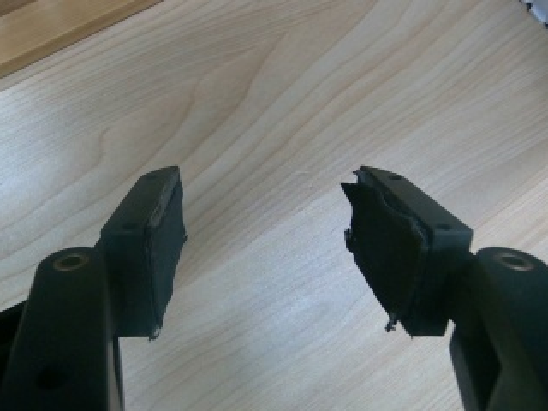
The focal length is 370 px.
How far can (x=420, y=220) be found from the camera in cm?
8.4

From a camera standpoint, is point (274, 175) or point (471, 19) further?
point (471, 19)

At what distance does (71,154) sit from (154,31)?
76mm

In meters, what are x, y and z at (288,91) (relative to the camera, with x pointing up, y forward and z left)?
(0.061, 0.200, -0.007)

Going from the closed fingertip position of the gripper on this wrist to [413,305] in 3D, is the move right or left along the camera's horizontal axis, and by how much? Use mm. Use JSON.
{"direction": "right", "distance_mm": 35}

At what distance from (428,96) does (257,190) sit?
0.115 m

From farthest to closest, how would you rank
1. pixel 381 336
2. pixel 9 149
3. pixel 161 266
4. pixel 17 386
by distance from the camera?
1. pixel 381 336
2. pixel 9 149
3. pixel 161 266
4. pixel 17 386

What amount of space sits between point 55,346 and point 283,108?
0.549 ft

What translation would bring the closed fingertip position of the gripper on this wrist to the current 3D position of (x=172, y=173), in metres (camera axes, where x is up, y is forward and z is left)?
(0.005, 0.004, 0.027)

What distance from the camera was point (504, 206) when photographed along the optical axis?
223 mm

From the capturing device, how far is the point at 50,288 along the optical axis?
0.064 metres

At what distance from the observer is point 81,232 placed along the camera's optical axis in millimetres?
169

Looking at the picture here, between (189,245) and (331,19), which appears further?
(331,19)

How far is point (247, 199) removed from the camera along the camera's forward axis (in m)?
0.189

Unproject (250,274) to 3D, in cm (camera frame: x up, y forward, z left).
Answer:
(-3.5, 18.5, 1.2)

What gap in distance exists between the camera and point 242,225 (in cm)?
18.7

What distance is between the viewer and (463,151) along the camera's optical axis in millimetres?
221

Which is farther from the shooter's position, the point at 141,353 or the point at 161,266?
the point at 141,353

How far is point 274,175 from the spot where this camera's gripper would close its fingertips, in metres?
0.087

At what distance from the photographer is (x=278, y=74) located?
0.200m

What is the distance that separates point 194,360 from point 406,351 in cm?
11.0

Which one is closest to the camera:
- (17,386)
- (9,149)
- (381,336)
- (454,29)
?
(17,386)

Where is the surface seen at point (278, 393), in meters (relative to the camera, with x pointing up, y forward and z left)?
(-0.092, 0.182, -0.002)

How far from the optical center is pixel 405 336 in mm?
200

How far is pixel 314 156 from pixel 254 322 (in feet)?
0.298

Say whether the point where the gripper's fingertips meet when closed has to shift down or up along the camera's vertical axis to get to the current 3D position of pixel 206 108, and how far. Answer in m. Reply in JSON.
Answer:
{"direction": "up", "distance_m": 0.045}

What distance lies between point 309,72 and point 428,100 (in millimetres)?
72
